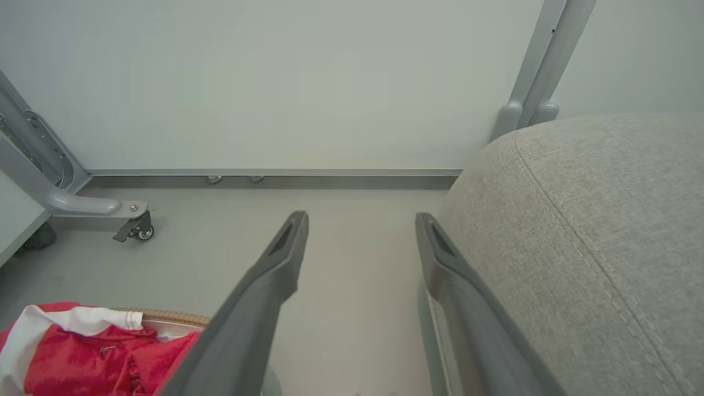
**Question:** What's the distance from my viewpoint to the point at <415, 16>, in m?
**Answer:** 0.404

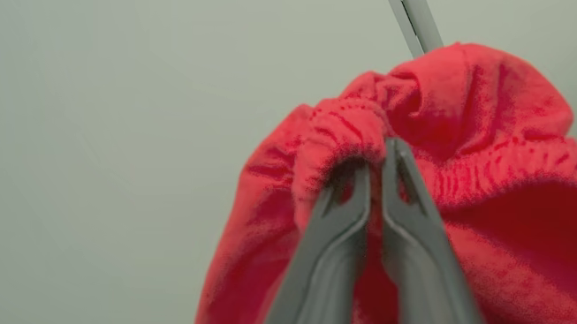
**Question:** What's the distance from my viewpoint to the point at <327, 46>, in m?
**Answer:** 0.616

